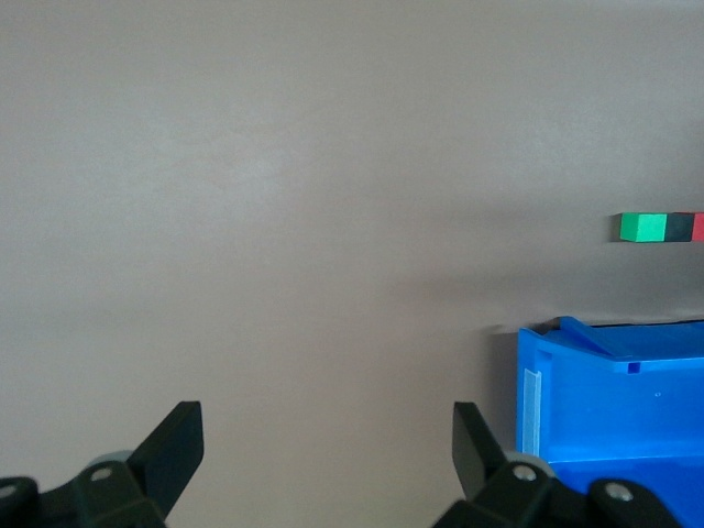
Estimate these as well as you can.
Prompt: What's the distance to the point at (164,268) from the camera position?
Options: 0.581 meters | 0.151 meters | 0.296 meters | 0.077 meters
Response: 0.581 meters

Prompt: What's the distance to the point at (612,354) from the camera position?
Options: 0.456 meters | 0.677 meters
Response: 0.456 meters

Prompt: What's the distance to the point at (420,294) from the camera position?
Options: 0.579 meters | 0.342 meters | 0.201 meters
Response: 0.579 meters

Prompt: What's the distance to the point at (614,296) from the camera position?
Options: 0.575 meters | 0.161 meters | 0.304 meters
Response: 0.575 meters

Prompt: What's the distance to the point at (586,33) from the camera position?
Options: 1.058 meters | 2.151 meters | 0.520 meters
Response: 0.520 meters

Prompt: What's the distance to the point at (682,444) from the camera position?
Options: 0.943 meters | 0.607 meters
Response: 0.607 meters

